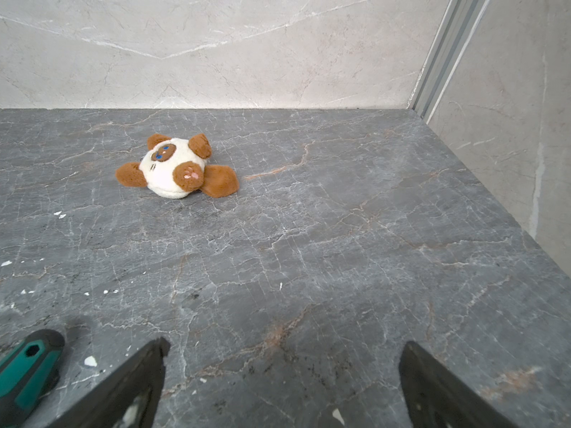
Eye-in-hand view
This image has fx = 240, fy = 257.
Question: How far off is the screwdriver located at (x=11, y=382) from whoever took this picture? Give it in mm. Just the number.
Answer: 128

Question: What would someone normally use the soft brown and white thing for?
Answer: Playing with or cuddling.

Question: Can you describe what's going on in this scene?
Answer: A small brown and white plush animal lies on a dark grey marbled surface, near a pale marbled wall. A green and black tool handle pokes in at the lower left, and two dark gripper fingers show along the bottom edge. Small white flecks are scattered over the surface.

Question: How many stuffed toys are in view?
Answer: Just one.

